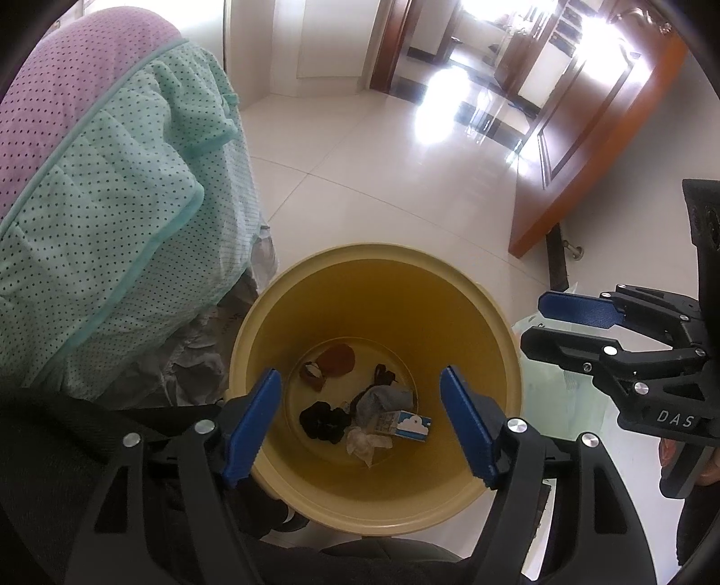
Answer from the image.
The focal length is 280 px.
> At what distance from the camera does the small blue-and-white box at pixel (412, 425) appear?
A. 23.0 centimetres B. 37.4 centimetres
B.
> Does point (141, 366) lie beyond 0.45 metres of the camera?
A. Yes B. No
B.
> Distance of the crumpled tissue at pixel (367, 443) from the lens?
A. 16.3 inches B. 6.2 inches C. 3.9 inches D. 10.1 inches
A.
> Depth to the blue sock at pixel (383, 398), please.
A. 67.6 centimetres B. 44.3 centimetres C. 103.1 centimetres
B.
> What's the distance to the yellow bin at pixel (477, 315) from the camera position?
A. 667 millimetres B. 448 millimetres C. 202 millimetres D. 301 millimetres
D.
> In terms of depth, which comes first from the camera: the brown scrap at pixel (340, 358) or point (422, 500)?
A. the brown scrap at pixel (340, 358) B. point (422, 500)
B.
